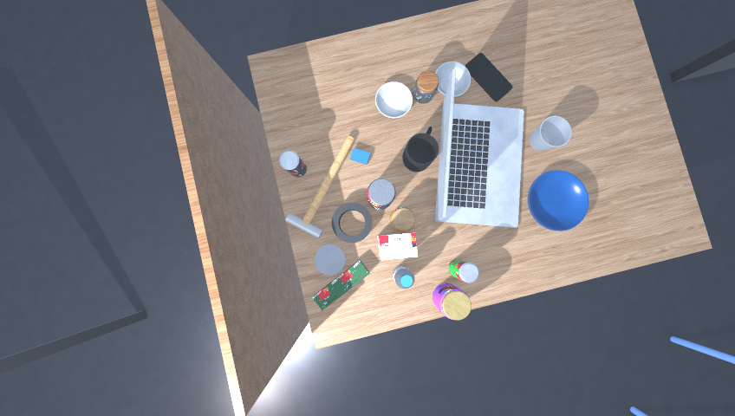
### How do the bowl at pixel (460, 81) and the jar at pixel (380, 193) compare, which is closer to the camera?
the jar

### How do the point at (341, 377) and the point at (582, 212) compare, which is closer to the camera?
the point at (582, 212)

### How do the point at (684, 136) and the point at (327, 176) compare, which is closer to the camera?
the point at (327, 176)

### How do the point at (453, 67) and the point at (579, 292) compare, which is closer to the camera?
the point at (453, 67)

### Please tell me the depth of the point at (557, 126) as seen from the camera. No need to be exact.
104 cm

